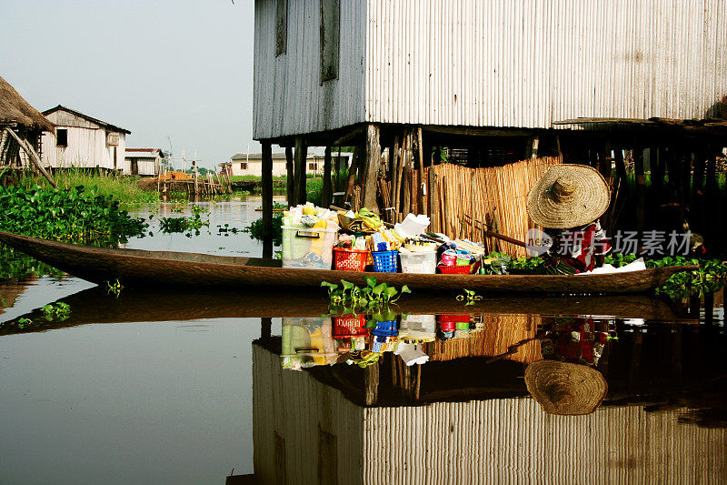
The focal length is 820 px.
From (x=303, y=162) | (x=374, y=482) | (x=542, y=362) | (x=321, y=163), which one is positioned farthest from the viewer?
(x=321, y=163)

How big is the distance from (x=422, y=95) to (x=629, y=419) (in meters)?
8.08

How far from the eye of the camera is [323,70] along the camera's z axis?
14070 millimetres

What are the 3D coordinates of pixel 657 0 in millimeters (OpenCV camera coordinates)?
(4949, -4069, 13734)

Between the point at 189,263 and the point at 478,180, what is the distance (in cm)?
522

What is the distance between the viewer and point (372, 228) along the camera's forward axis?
427 inches

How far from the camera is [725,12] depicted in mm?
14094

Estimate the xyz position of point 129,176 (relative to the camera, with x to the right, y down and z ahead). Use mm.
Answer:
(-16491, -4675, 57500)

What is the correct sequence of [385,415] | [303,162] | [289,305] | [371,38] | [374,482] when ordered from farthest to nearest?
[303,162] → [371,38] → [289,305] → [385,415] → [374,482]

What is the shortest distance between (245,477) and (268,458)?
29cm

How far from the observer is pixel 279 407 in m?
5.57

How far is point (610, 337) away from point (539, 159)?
19.8 ft

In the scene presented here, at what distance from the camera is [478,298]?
10617mm

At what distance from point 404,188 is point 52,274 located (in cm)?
592

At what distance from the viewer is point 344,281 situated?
10055 mm

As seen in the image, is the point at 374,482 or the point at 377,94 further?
the point at 377,94

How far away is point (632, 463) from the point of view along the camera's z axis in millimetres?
4543

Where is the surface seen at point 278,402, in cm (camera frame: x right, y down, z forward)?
(-59, 111, 566)

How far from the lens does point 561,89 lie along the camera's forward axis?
13.3 meters

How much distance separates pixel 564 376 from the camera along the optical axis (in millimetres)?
6207

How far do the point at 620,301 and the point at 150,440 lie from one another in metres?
7.25

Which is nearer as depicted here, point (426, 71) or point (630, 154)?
point (426, 71)

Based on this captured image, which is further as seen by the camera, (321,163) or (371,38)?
(321,163)
